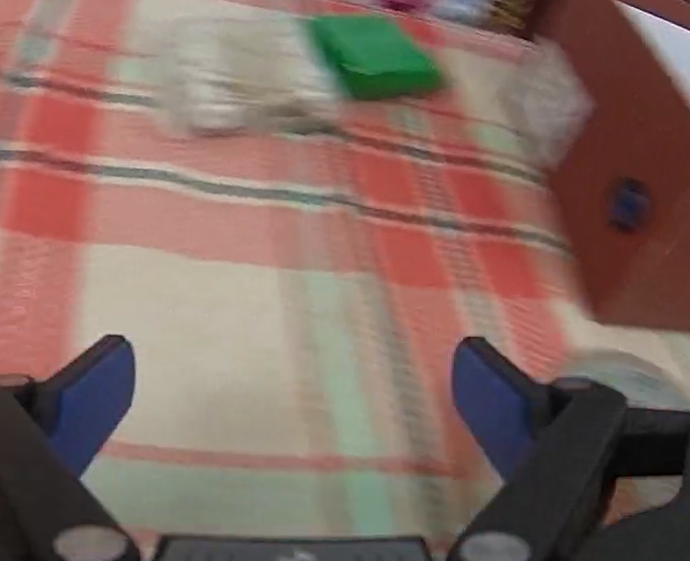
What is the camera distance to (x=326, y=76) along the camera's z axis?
322mm

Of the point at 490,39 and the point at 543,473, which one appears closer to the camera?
the point at 543,473

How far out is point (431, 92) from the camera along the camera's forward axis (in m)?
0.39

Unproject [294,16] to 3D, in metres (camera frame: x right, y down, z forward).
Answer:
(-0.030, -0.162, 0.399)

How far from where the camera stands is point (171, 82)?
30.0 cm

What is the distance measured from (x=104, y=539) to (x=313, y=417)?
0.16m

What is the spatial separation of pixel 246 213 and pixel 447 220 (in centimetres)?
9.8

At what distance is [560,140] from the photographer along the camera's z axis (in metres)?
0.36

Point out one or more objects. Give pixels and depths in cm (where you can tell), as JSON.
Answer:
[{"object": "clear plastic bag", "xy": [236, 76]}, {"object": "green block", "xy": [376, 56], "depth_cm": 35.5}]

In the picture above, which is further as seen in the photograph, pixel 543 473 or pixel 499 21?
pixel 499 21

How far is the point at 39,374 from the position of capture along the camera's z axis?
197 mm

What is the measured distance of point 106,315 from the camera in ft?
0.72

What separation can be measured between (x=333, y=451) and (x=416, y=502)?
32 millimetres

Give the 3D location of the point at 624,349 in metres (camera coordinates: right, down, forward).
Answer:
(0.132, 0.035, 0.306)

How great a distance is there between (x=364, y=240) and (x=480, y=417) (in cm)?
16.6

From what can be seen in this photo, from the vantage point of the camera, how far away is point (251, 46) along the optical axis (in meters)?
0.30

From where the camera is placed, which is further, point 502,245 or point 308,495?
point 502,245

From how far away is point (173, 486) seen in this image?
0.19 m
